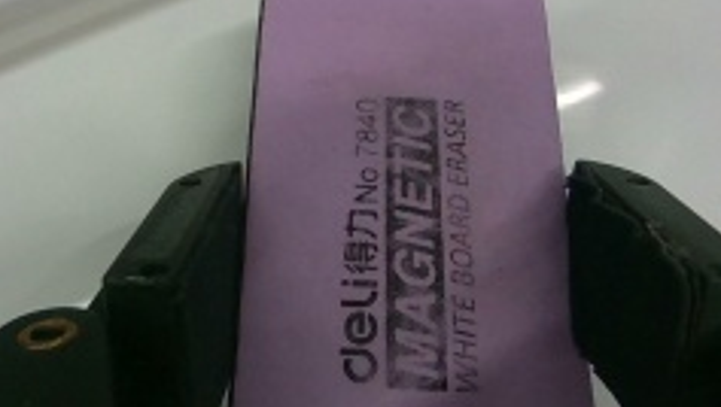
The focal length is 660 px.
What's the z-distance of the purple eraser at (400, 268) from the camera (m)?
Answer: The depth is 0.09 m.
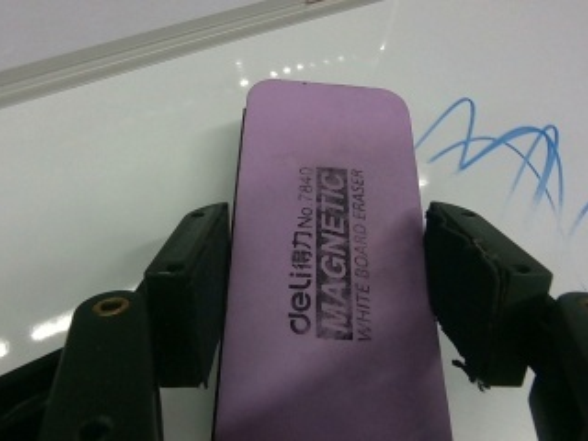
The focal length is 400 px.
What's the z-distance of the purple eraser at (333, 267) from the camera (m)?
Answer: The depth is 0.09 m.
